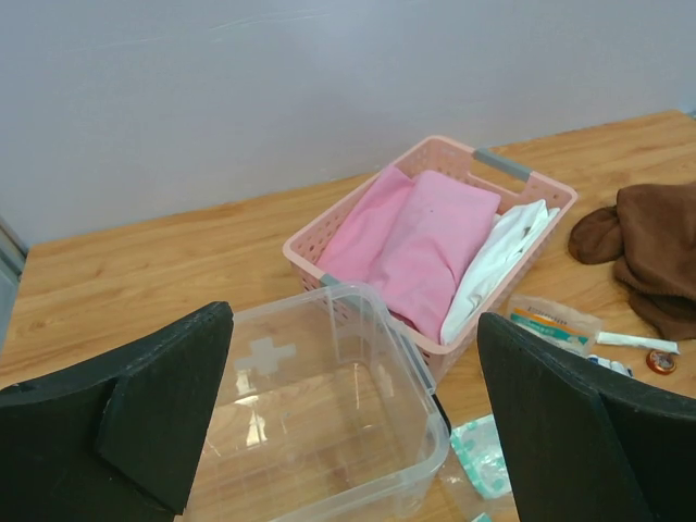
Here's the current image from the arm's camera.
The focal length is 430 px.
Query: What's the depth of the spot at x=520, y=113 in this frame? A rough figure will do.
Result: ~27 in
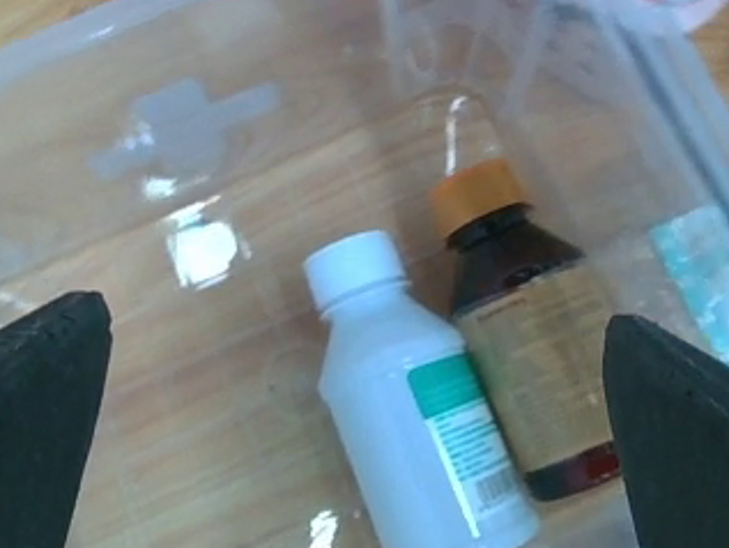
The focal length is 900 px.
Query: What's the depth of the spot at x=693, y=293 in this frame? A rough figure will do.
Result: ~12 in
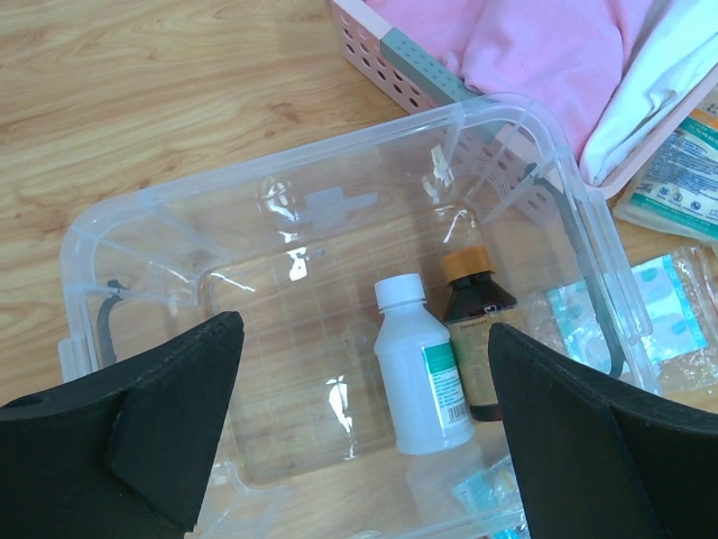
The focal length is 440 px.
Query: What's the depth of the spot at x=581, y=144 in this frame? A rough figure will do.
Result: ~9 in
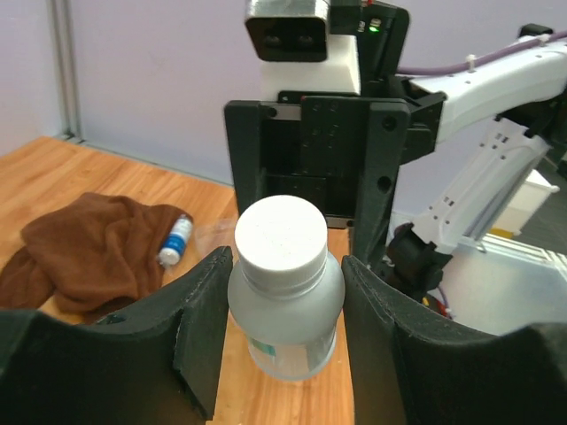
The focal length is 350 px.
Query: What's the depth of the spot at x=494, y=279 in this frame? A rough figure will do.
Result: ~29 in
